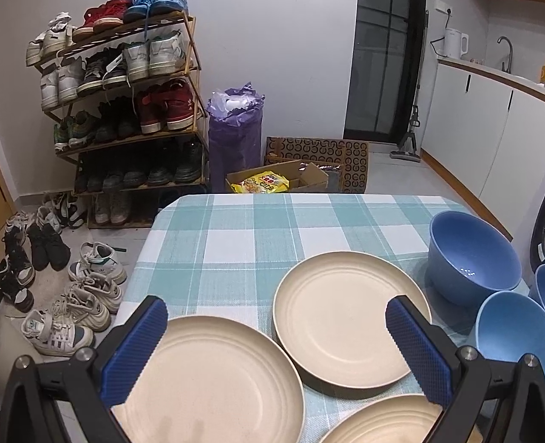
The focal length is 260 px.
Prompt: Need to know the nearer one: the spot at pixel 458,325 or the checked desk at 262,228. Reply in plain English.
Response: Of the spot at pixel 458,325 and the checked desk at 262,228, the one in front from the camera's view is the spot at pixel 458,325.

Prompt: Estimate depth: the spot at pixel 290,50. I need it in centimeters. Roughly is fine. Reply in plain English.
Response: From where the picture was taken, the spot at pixel 290,50 is about 92 cm away.

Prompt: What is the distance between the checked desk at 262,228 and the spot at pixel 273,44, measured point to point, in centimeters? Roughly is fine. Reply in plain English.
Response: The Euclidean distance from the checked desk at 262,228 to the spot at pixel 273,44 measures 87 cm.

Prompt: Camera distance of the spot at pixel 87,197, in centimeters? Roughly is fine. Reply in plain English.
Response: The depth of the spot at pixel 87,197 is 109 cm.

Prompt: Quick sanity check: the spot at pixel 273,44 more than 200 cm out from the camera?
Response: nope

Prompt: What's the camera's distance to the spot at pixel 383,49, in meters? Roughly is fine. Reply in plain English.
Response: The spot at pixel 383,49 sits 1.44 m from the camera.

